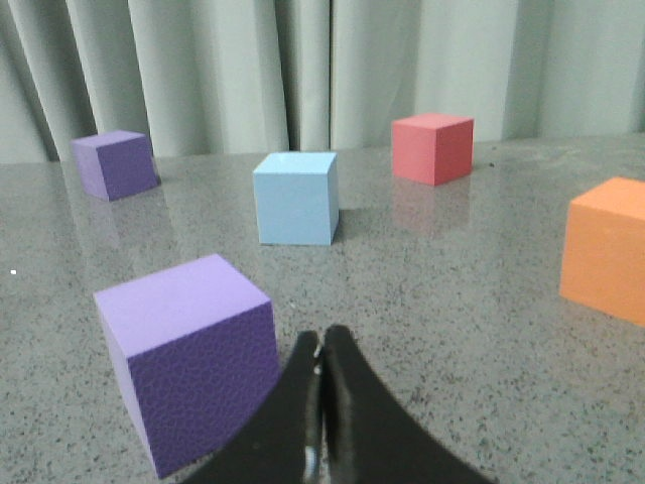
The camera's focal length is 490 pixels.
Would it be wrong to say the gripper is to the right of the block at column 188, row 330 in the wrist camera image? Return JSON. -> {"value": "no"}
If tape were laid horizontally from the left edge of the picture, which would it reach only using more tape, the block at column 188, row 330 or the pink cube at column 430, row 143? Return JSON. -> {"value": "the pink cube"}
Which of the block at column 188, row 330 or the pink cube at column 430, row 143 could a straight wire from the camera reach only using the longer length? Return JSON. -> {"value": "the pink cube"}
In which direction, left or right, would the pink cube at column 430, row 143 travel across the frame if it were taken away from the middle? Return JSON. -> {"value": "right"}
